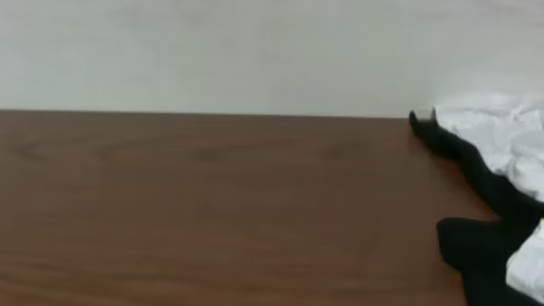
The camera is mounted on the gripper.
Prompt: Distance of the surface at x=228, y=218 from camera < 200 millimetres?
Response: no

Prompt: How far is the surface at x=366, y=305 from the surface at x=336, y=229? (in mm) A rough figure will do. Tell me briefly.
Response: ~86 millimetres

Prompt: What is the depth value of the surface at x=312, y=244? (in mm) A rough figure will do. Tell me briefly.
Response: The depth is 402 millimetres.

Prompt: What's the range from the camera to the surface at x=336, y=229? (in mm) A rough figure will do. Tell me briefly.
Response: 419 millimetres, roughly.

